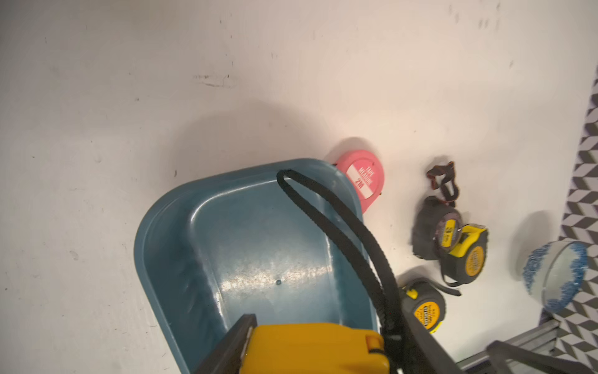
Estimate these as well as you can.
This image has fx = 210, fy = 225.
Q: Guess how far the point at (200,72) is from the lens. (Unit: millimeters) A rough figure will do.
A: 185 mm.
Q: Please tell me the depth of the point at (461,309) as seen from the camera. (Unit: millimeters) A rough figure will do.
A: 368 mm.
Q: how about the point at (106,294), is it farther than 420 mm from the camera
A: No.
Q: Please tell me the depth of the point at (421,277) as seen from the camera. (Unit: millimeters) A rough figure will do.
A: 317 mm.
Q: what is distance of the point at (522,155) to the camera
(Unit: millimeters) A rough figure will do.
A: 350 mm.
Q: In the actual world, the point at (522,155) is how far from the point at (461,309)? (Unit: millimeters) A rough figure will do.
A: 267 mm.
